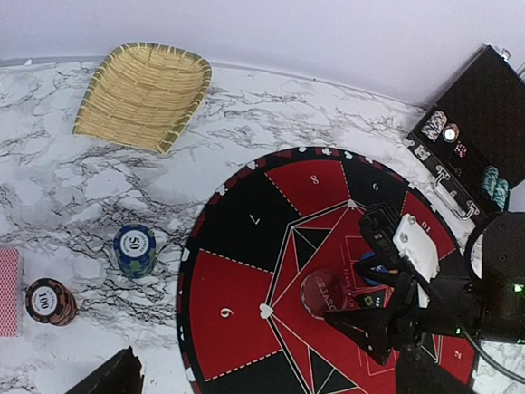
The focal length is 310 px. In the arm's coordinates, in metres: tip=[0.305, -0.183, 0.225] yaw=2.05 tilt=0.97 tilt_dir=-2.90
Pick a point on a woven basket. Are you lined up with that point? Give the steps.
Woven basket: at (147, 90)
Spot straight below the gripper: (197, 364)
Offset right in the image ≈ -0.112 m
Offset up in the image ≈ 0.357 m
Image right, in the arm's axes = (cos(yaw), sin(yaw)) = (cos(2.05), sin(2.05)) = (-0.461, 0.887)
Image up, in the arm's axes = (-sin(yaw), cos(yaw)) = (-0.887, -0.461)
Move = offset right * image right + offset up * image up = -0.112 * (-0.461, 0.887) + 0.357 * (-0.887, -0.461) = (-0.265, -0.264) m
New position = tip + move = (0.305, -0.183) + (-0.265, -0.264) = (0.040, -0.447) m
Length of the move = sqrt((-0.265)^2 + (-0.264)^2) = 0.374 m
Lined up (within 0.02 m)? 0.374 >= 0.02, so no
